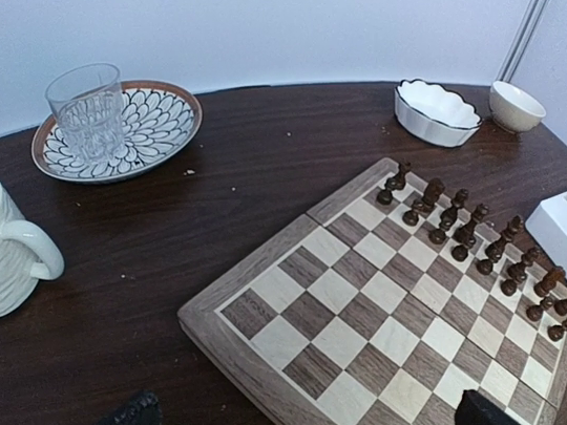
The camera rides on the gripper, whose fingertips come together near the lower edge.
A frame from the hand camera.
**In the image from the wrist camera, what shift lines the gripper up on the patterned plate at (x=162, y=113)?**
19.0cm to the left / 5.5cm up.

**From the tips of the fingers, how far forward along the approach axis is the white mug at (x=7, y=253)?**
11.6cm.

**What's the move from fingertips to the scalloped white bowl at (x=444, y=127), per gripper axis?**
18.3cm to the right / 3.4cm up / 40.0cm forward.

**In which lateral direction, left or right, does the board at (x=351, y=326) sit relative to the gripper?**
Right.

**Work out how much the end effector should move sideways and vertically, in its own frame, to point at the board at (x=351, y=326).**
3.1cm to the right / 8.1cm down.

